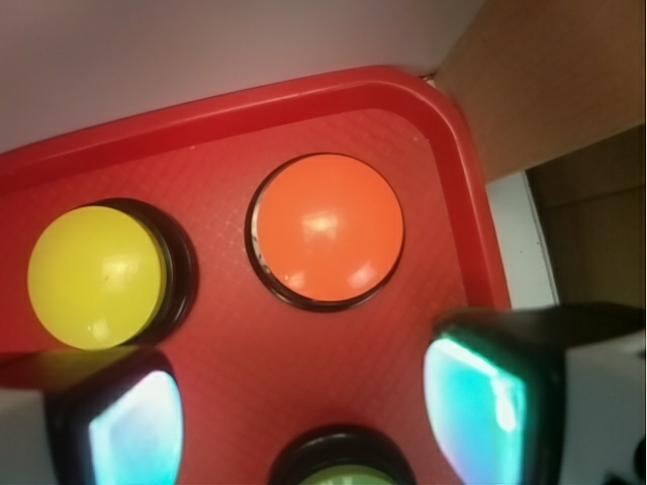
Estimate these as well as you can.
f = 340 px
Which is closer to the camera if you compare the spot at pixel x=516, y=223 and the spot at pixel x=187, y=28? the spot at pixel x=187, y=28
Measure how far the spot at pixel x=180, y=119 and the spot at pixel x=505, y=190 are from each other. approximately 199 mm
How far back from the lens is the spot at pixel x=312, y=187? approximately 157 mm
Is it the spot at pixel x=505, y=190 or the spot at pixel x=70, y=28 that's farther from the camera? the spot at pixel x=505, y=190
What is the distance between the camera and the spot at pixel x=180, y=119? approximately 179 mm
